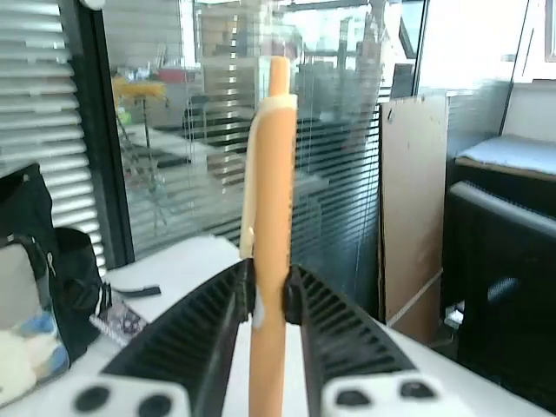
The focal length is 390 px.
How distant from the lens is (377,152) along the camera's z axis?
1.06 meters

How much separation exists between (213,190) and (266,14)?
13.71 inches

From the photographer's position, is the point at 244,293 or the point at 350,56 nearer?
the point at 244,293

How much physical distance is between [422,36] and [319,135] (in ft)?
1.41

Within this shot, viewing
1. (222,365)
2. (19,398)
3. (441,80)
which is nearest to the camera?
(222,365)

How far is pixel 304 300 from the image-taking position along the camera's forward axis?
0.371 feet

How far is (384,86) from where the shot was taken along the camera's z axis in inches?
39.93

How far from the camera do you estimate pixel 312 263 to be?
1001 millimetres

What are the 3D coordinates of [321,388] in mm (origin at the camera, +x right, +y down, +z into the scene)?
(7, 37, 80)

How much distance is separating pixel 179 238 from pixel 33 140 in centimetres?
29.8

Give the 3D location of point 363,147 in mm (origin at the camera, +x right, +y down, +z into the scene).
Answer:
(203, -161, 1026)

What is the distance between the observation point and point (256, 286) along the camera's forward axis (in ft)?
0.43

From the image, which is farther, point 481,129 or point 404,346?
point 481,129

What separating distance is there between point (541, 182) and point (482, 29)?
50.6cm

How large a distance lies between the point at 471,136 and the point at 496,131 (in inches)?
8.85

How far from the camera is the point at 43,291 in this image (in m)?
0.42

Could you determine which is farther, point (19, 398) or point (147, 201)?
point (147, 201)

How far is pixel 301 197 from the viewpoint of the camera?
35.76 inches

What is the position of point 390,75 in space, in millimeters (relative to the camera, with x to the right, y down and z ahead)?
(270, -346, 1015)

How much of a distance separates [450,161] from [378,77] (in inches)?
18.80

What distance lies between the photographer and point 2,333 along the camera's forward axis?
39.6 centimetres

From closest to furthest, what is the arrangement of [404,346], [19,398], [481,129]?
[19,398] → [404,346] → [481,129]

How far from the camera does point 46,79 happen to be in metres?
0.56
